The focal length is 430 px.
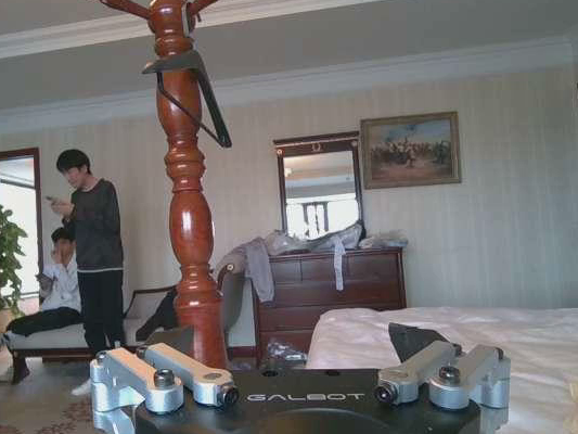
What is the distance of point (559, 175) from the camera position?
3.618 metres

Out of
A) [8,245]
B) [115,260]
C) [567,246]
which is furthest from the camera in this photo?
[8,245]

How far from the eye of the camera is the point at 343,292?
324.9 centimetres

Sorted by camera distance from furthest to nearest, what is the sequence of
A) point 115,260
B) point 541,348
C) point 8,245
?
point 8,245 > point 115,260 > point 541,348

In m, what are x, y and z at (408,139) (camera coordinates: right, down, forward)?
(1.029, -0.667, 3.767)

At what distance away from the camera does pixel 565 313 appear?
1648mm

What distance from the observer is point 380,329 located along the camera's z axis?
1.397 meters

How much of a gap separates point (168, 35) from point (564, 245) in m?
3.768

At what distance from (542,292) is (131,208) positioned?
3.672 metres

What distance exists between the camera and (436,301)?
3.644 m

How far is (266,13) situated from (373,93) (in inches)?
51.12

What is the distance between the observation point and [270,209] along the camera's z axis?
3.851 meters

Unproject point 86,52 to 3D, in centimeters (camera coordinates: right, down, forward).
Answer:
(-154.6, -125.2, 322.0)

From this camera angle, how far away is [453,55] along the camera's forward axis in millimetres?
3773

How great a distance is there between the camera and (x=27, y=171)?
4.303 m

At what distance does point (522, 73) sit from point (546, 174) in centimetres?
87.6

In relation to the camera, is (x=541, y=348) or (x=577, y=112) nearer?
(x=541, y=348)

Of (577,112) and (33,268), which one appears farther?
(33,268)

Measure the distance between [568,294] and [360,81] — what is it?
8.138 ft

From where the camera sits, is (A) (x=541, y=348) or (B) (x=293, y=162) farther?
(B) (x=293, y=162)

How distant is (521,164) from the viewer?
3659 mm

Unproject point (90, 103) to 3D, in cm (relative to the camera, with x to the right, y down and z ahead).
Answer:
(-194.5, -111.1, 413.0)

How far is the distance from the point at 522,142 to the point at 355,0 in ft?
6.198
